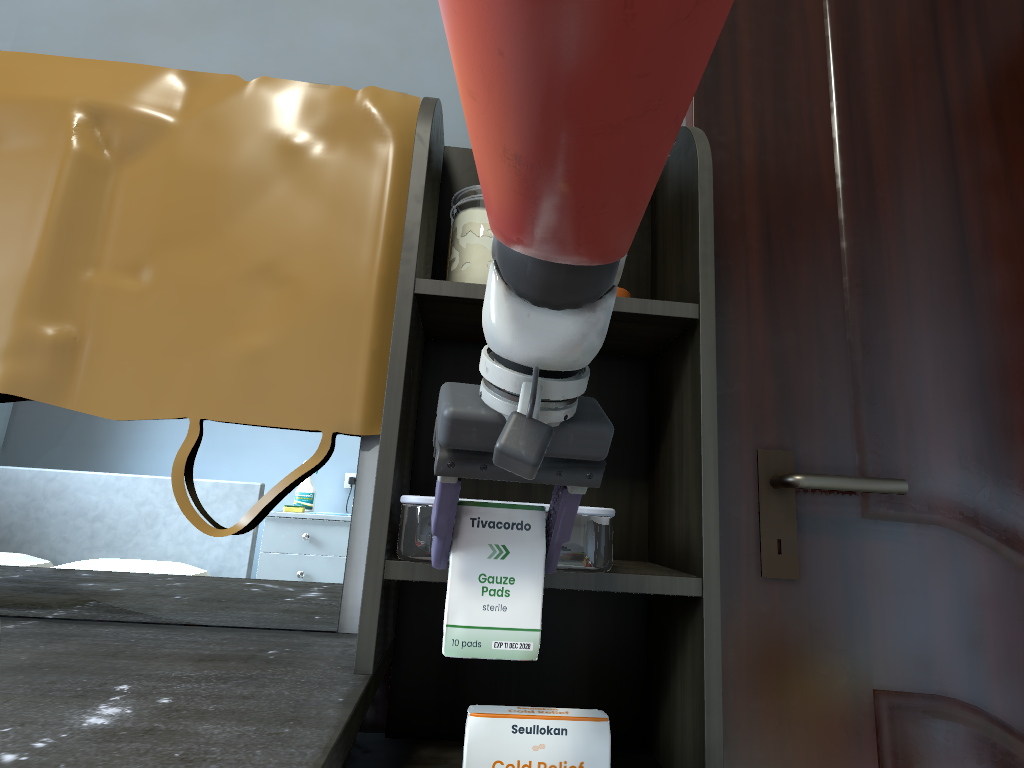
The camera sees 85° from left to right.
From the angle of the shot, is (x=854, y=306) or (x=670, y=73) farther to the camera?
(x=854, y=306)

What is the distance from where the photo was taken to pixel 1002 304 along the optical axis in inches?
25.07

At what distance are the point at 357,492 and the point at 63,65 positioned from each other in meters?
0.634

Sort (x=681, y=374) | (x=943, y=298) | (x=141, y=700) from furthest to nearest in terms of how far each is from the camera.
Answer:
(x=943, y=298), (x=681, y=374), (x=141, y=700)

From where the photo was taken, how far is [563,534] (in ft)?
1.312

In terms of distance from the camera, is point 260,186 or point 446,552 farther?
point 260,186

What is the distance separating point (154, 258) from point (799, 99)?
81.5 centimetres

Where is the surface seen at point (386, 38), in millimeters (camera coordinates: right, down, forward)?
(-187, -515, 832)

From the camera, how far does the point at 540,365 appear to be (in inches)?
12.61

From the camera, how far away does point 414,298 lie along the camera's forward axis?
0.534m

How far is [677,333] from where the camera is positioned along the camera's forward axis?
0.592m

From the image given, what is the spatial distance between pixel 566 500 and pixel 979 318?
573mm

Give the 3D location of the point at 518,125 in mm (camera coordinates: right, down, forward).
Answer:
(2, -70, 152)

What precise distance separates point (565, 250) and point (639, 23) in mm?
122

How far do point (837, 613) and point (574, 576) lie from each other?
1.009ft

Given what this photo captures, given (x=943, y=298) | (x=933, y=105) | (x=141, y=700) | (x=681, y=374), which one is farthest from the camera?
(x=933, y=105)

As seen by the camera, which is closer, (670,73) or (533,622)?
(670,73)

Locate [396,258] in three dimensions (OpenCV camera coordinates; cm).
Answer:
(-13.9, -15.1, 67.0)

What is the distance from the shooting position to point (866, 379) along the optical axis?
0.628 meters

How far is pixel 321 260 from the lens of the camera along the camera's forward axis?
65.6 centimetres

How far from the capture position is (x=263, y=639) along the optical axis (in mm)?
544

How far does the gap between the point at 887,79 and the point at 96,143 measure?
973 mm

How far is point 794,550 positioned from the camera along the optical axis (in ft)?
1.945
